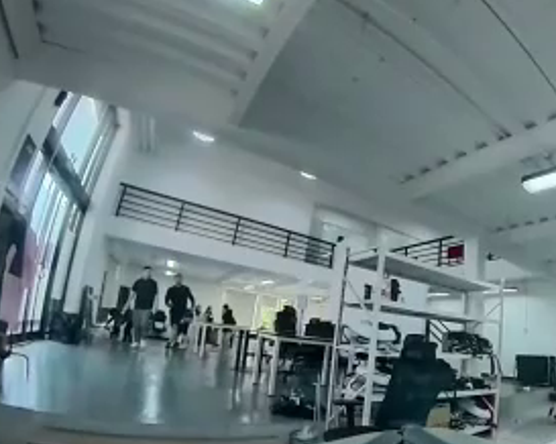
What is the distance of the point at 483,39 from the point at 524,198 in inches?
86.11

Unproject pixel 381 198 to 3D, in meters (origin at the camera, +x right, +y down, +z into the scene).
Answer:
(1.081, -0.276, 3.204)

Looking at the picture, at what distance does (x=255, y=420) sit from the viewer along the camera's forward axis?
2378mm

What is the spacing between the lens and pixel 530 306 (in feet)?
13.485

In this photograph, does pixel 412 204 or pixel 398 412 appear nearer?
pixel 398 412

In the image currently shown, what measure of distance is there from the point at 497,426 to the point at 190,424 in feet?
10.658

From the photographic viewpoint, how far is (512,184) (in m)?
2.610

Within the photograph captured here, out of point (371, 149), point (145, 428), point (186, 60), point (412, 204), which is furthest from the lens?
point (412, 204)

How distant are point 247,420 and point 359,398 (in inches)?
39.25

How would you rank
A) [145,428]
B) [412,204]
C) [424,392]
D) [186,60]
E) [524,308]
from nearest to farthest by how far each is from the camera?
[424,392], [145,428], [186,60], [412,204], [524,308]

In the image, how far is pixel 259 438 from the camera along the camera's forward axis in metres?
2.104

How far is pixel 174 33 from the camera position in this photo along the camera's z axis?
6.978 ft

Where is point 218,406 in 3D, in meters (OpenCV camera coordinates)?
(-0.654, 1.672, 2.697)

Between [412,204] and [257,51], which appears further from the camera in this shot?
[412,204]

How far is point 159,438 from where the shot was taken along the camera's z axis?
6.473 ft

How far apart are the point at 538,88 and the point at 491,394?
126.28 inches

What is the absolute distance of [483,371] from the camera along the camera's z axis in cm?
280.7

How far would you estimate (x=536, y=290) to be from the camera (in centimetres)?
409.0

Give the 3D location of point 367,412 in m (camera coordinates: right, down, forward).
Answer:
(0.596, 1.439, 1.983)

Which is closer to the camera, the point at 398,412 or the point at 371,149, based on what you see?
the point at 398,412

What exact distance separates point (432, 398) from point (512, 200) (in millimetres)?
2633

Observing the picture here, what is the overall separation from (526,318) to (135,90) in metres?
6.373

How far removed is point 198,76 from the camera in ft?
8.312
